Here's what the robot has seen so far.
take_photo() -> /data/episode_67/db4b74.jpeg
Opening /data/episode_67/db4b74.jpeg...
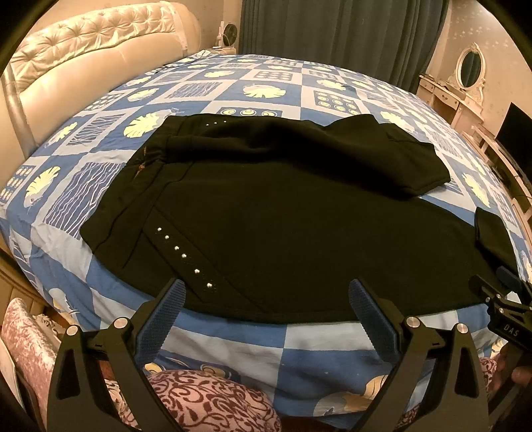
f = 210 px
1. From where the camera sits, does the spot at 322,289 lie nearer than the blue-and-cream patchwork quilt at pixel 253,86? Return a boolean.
true
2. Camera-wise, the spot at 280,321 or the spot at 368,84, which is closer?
the spot at 280,321
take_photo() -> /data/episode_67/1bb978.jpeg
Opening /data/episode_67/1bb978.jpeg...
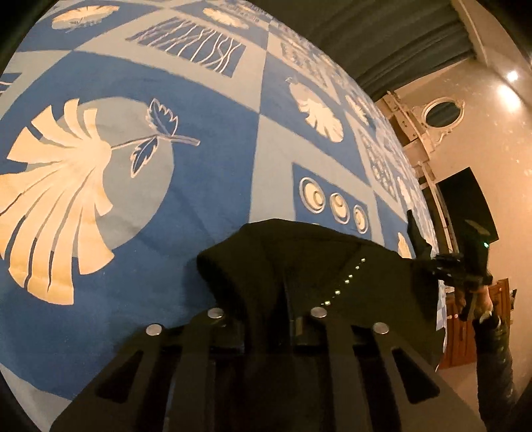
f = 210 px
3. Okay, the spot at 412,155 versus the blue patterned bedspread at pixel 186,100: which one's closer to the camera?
the blue patterned bedspread at pixel 186,100
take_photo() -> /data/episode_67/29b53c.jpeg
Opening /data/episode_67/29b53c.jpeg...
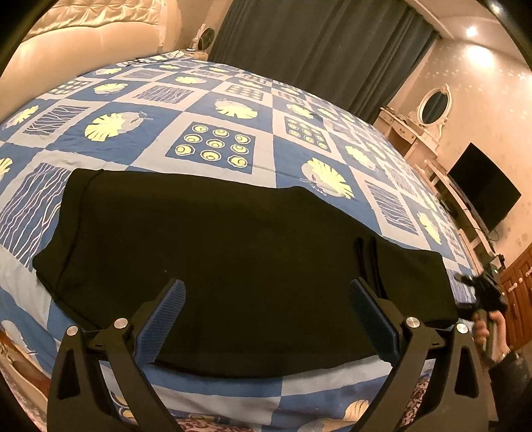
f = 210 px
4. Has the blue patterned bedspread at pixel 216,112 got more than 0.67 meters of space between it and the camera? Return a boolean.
false
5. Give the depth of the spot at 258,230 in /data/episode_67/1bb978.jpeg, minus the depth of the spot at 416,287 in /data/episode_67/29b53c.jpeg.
-0.131 meters
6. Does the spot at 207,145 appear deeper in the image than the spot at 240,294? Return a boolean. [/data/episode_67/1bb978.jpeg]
true
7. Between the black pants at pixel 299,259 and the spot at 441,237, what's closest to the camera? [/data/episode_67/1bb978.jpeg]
the black pants at pixel 299,259
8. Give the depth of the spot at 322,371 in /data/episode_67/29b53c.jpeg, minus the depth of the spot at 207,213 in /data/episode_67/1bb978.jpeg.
0.032 meters
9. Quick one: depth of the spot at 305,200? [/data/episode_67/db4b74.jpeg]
0.226 meters
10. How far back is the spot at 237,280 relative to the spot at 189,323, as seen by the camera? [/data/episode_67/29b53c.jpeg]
0.040 meters
